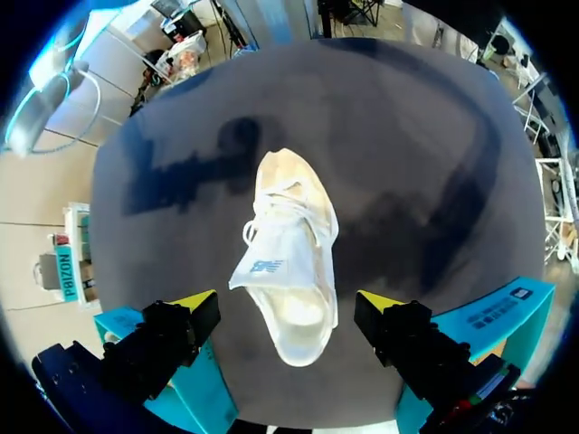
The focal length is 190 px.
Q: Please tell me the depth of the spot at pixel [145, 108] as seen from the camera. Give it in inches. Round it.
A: 16 in from the camera.
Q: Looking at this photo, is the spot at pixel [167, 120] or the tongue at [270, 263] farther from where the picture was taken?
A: The spot at pixel [167, 120].
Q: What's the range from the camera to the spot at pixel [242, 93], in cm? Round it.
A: The depth is 33 cm.
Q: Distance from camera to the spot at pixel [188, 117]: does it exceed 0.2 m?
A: yes
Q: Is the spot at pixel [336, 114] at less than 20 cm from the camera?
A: no
